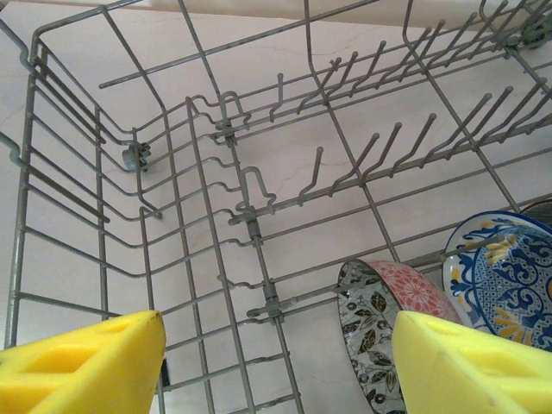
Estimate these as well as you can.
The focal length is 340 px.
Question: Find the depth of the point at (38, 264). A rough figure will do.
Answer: 369 mm

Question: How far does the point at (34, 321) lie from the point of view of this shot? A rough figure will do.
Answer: 340 mm

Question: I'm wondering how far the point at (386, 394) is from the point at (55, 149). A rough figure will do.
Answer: 468 mm

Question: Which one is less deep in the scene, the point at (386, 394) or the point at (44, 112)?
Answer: the point at (386, 394)

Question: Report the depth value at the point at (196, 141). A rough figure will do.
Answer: 312 mm

